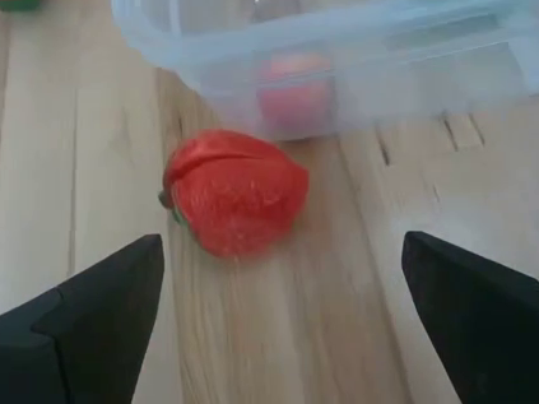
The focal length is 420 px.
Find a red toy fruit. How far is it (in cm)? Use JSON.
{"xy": [235, 193], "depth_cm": 13.3}
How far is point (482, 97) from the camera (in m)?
0.155
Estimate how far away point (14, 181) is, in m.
0.202
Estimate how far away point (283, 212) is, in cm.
13.8
